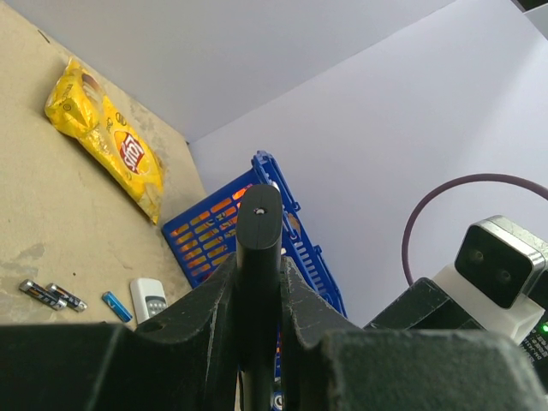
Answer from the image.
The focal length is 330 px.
the point at (16, 88)/the point at (261, 66) closer to camera: the point at (16, 88)
direct distance the point at (16, 88)–the point at (122, 216): 197 mm
the point at (314, 271) vs the point at (122, 216) closest: the point at (122, 216)
larger camera distance the point at (238, 327) or the point at (309, 99): the point at (309, 99)
the point at (373, 259) depth estimate: 811 mm
